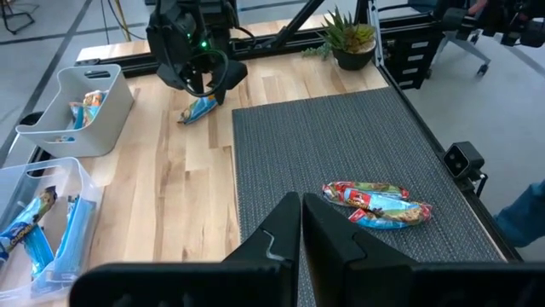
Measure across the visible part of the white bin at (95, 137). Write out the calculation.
True span ≈ 22.1 cm
Edges: (51, 154), (119, 66)
Apparent span = √((119 - 51)² + (154 - 66)²) = 111 px
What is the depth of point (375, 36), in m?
0.639
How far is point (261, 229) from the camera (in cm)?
7.4
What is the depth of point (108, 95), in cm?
52.8
